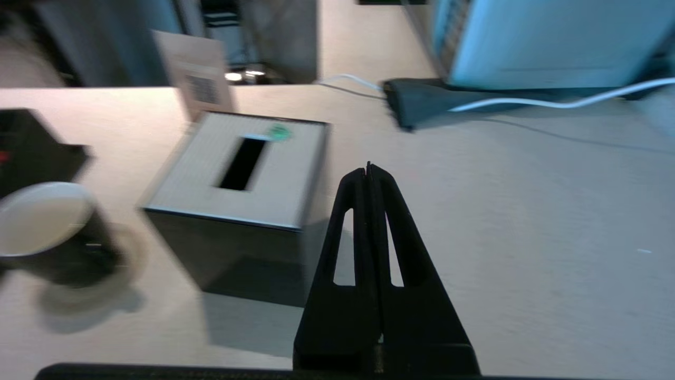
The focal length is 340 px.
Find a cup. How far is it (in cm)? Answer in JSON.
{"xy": [57, 246], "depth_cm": 31.2}
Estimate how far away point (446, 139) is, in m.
0.551
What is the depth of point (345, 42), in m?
0.774
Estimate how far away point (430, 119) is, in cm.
58.4
